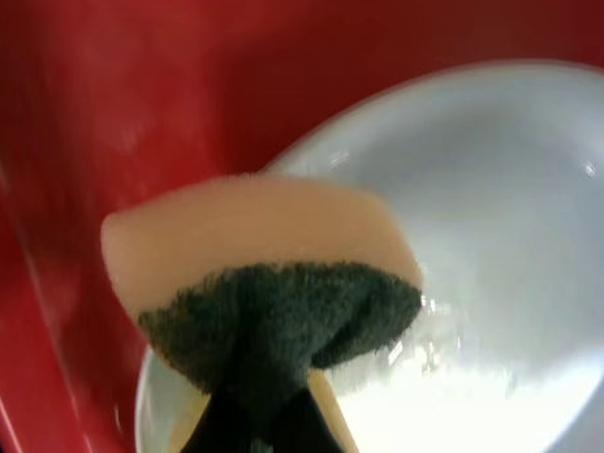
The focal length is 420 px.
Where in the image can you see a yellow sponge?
[254,234]

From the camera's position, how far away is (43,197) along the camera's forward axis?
0.328ft

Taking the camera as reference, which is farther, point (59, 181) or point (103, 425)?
point (103, 425)

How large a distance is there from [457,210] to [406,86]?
0.04 metres

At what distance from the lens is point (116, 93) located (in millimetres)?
98

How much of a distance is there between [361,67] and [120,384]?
11.3 cm

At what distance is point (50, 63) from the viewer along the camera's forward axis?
0.302ft

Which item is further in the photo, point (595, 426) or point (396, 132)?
point (595, 426)

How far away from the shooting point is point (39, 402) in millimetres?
108

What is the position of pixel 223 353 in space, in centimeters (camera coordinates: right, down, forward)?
(-1.4, 2.2, 7.3)

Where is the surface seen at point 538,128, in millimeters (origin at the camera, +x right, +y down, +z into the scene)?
(66, -28, 124)

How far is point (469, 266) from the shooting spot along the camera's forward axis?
0.13 m

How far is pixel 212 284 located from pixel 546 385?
0.15 m

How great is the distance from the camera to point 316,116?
112mm

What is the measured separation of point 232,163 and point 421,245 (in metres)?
0.06

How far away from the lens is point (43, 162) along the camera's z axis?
0.321 ft

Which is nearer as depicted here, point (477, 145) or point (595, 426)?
point (477, 145)

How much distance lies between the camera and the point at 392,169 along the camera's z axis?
4.54 inches
